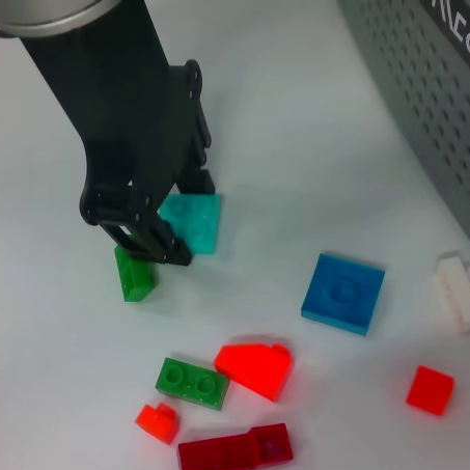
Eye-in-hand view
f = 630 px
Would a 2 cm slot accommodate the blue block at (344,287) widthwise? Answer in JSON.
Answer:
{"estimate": false}
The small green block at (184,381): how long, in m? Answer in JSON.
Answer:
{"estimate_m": 0.032}
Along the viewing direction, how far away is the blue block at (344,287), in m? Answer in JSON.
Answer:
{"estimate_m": 0.301}
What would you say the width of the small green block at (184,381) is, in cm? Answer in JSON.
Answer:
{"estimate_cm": 1.6}
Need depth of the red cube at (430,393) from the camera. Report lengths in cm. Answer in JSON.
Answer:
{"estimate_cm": 27.4}
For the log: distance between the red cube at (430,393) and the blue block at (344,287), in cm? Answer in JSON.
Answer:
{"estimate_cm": 6.0}
